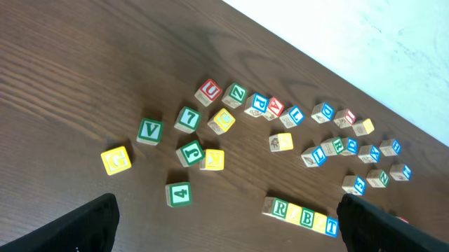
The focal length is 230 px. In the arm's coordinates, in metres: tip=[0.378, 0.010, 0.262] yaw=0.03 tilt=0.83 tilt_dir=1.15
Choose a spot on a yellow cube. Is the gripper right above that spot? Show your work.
Yellow cube: at (114, 157)
Spot straight below the gripper: (145, 193)
Offset right in the picture ≈ -0.047 m
Offset up in the picture ≈ 0.046 m
Picture right, in the arm's axes = (cos(yaw), sin(yaw)) = (cos(0.03), sin(0.03)) = (1.000, 0.030)
Picture up, in the arm's axes = (-sin(yaw), cos(yaw)) = (-0.030, 1.000)
Move = offset right · picture right + offset up · picture up = -0.047 · (1.000, 0.030) + 0.046 · (-0.030, 1.000) = (-0.048, 0.045) m
Target = tip + move = (0.378, 0.010) + (-0.048, 0.045) = (0.330, 0.055) m
Distance to move = √((-0.048)² + 0.045²) = 0.066 m
Lined up (within 0.02 m)? 0.066 ≥ 0.02, so no
